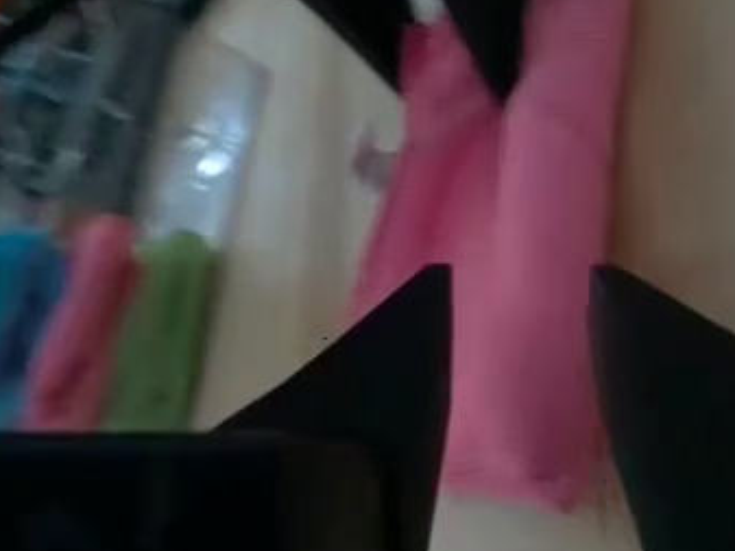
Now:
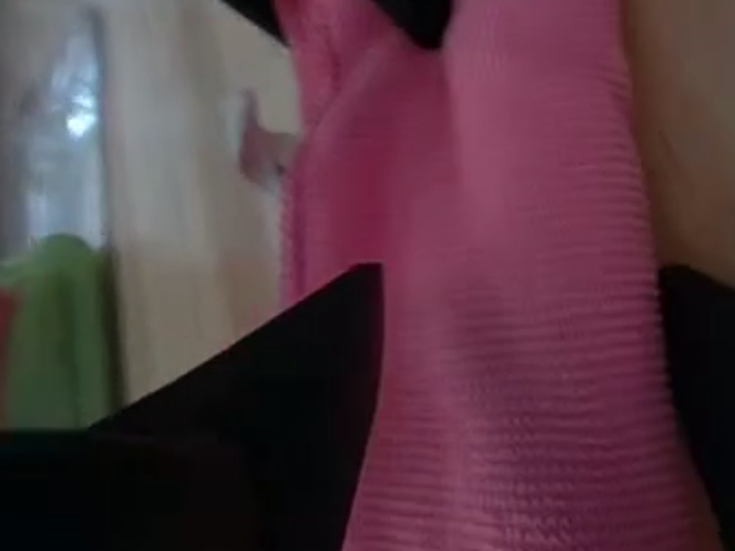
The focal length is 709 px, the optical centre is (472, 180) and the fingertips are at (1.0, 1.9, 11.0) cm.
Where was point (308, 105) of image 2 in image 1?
[408, 140]
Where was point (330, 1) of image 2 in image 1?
[441, 68]
